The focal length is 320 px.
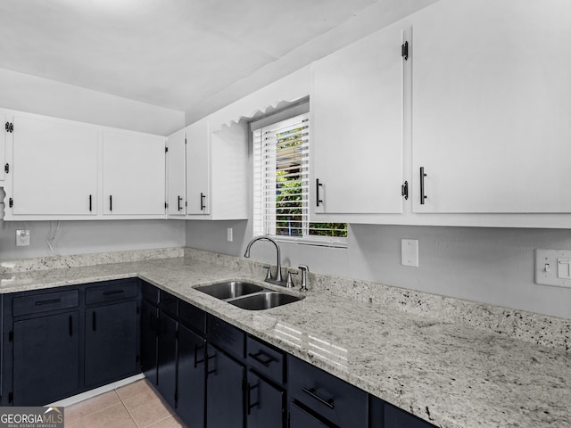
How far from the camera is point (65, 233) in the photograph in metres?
2.77

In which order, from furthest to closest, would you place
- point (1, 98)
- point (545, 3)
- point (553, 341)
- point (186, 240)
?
point (186, 240) → point (1, 98) → point (553, 341) → point (545, 3)

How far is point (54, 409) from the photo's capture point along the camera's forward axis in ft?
7.26

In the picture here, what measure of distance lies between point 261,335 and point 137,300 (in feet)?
5.44

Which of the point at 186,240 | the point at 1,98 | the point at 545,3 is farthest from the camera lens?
the point at 186,240

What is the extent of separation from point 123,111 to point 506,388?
348 centimetres

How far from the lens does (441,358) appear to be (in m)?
1.07

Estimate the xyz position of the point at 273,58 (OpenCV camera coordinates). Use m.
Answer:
(-0.09, -1.16, 2.35)

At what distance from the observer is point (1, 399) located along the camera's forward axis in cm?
204

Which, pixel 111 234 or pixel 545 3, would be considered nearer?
pixel 545 3

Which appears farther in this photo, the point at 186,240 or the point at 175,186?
the point at 186,240

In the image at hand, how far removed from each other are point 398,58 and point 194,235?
2.71 m

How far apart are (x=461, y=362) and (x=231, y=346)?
1.00 meters

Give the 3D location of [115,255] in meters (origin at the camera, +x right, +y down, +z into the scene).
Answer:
(-1.63, 0.40, 3.03)

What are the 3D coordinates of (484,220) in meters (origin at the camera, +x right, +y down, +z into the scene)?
(0.66, 0.02, 1.04)

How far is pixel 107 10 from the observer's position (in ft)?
5.78

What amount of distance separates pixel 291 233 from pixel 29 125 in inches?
82.5

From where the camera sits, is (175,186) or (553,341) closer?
(553,341)

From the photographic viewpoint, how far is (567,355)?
3.58 feet

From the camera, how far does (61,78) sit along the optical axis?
2662mm

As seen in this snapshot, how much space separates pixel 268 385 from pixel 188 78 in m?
2.44

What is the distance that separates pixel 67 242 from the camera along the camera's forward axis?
2779mm

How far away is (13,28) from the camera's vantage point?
1.96 metres
